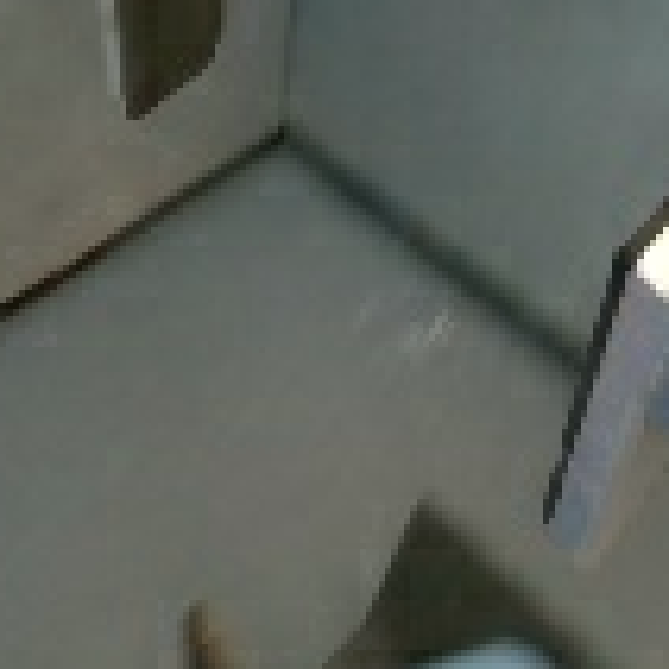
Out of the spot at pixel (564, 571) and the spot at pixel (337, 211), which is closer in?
the spot at pixel (564, 571)

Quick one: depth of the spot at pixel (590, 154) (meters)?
0.449 m

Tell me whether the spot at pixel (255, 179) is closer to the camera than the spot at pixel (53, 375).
no

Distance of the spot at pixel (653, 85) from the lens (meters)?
0.442 m

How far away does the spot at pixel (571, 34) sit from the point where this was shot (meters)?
0.465 m

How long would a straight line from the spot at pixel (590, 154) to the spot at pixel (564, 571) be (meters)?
0.150 m

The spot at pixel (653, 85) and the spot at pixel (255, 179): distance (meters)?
0.197 m

